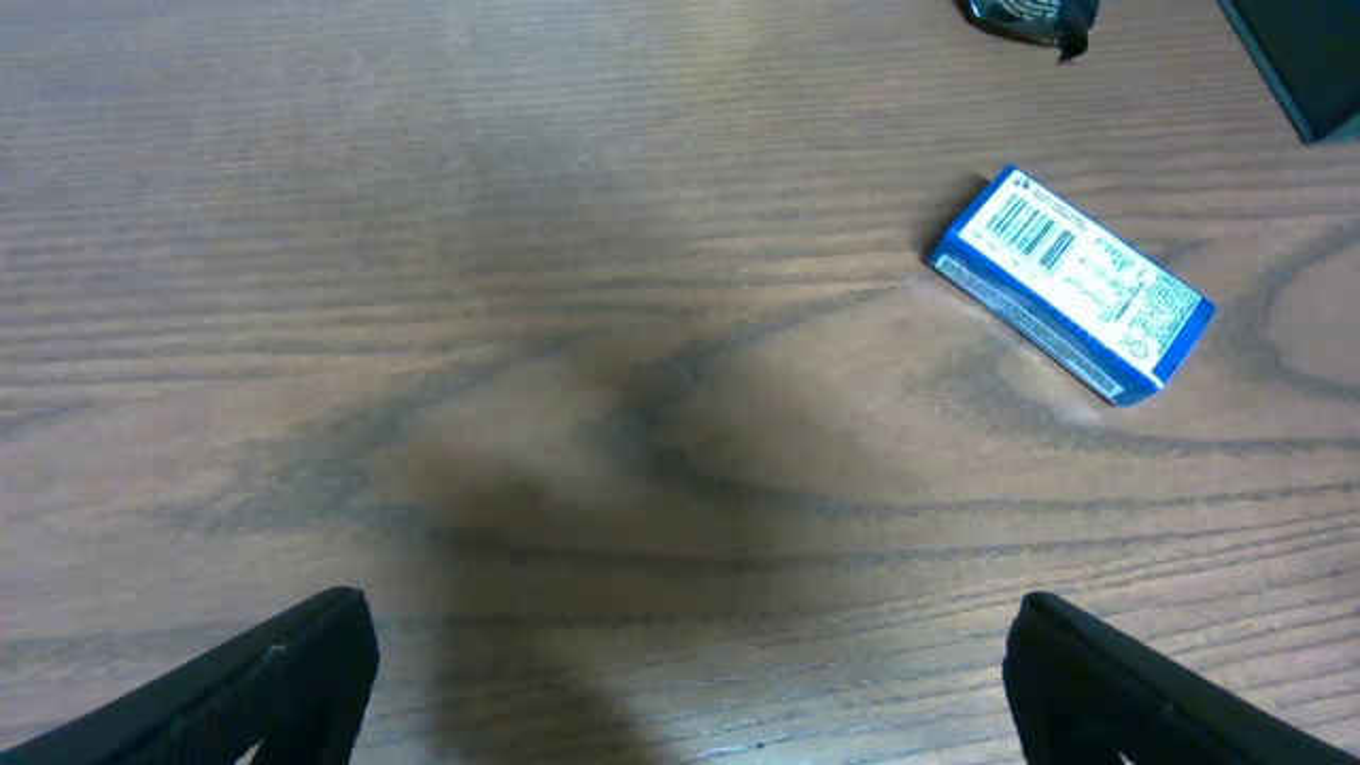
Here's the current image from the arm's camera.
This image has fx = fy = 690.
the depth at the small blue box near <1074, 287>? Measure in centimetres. About 20.5 centimetres.
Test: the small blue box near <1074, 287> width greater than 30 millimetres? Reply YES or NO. YES
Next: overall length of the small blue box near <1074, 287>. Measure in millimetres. It measures roughly 75 millimetres.
